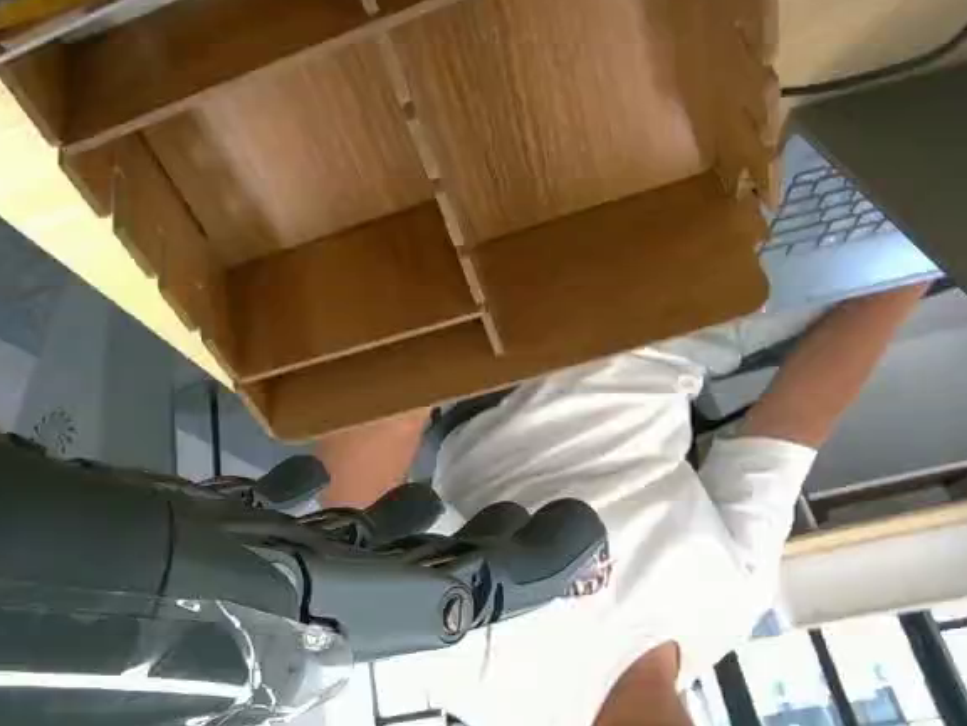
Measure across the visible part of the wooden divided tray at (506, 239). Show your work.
Physical size ≈ 20.6 cm
Edge pixels: (122, 238), (770, 68)
Apparent size = sqrt((770 - 122)^2 + (238 - 68)^2) = 670 px
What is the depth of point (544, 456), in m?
0.881
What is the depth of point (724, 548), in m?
0.944
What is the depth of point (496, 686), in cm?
82.6
